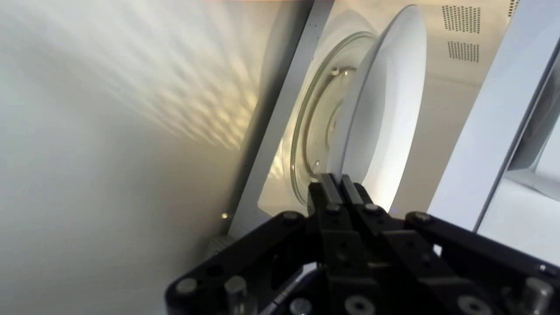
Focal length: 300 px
Q: Does pixel (x=519, y=28) or pixel (x=239, y=215) sit farther from the camera?
A: Pixel (x=239, y=215).
Q: Could you estimate how far pixel (x=194, y=51) is from the camera?
A: 0.279 m.
Q: is pixel (x=179, y=33) behind pixel (x=122, y=15) depth-wise
Return a boolean.
A: True
Q: What's the camera's distance to pixel (x=441, y=30)?
A: 0.400 m.
Q: Find the distance between pixel (x=81, y=300) and the camera.
A: 0.278 m.
